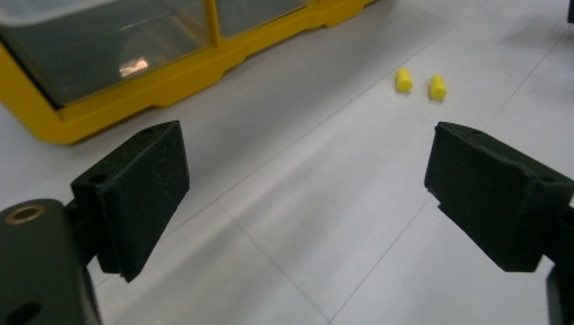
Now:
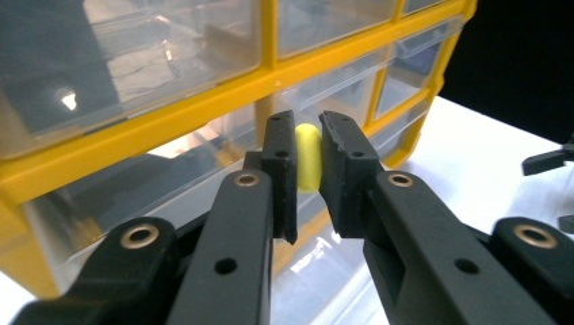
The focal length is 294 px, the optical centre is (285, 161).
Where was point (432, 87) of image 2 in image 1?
out of view
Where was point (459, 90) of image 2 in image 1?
out of view
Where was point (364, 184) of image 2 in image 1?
on the gripper
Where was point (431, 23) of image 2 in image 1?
out of view
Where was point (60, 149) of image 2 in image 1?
out of view
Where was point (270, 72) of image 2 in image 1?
out of view
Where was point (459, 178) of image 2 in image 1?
[450, 13]
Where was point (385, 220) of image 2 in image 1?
on the gripper
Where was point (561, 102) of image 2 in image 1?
out of view
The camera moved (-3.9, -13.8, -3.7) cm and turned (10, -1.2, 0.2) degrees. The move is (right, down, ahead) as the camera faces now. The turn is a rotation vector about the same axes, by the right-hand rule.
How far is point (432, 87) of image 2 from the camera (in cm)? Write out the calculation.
Same point in image 1: out of view, so can't triangulate
Depth ≈ 34.3 cm
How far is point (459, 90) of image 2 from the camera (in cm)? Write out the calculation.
Same point in image 1: out of view, so can't triangulate
Depth ≈ 86.4 cm
